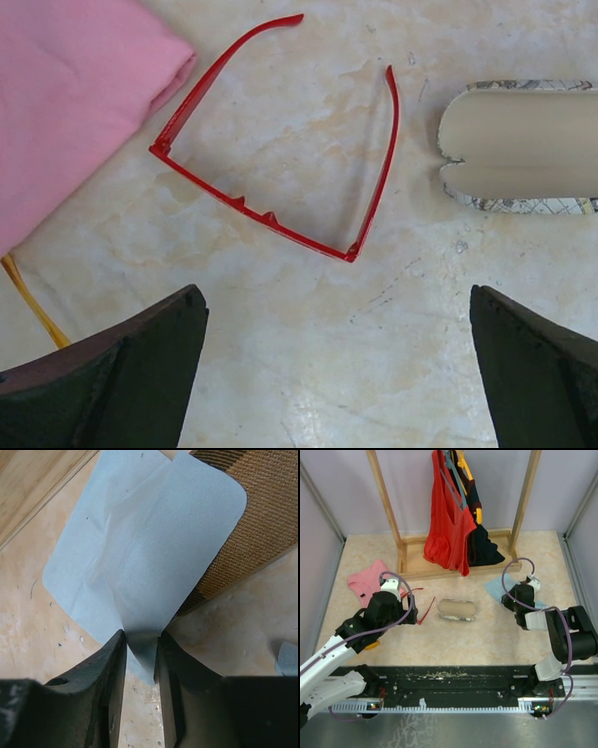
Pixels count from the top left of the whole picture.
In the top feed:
Tell the distance of the fingers tips to the sunglasses at column 264, row 219.
roughly 5.6 inches
In 3D, how far are the fingertips from the open case at column 550, row 135?
roughly 10.5 inches
how far is the hand from the pink garment at column 41, row 89 at the finger tips
roughly 10.3 inches
